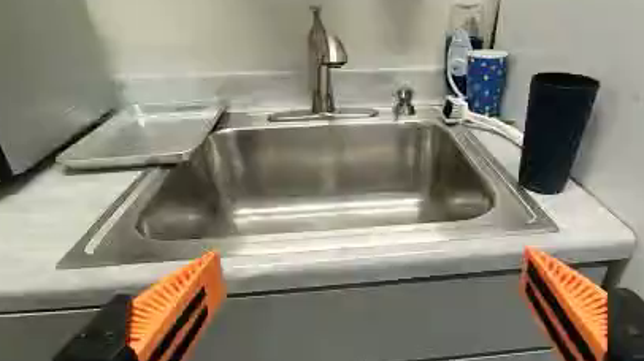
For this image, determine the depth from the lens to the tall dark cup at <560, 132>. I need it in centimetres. 53.5 centimetres
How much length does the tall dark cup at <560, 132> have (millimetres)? 183 millimetres
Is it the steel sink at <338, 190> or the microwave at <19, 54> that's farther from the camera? The steel sink
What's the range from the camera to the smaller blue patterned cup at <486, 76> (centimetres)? 82.5 centimetres
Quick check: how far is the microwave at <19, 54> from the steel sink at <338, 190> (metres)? 0.631 metres
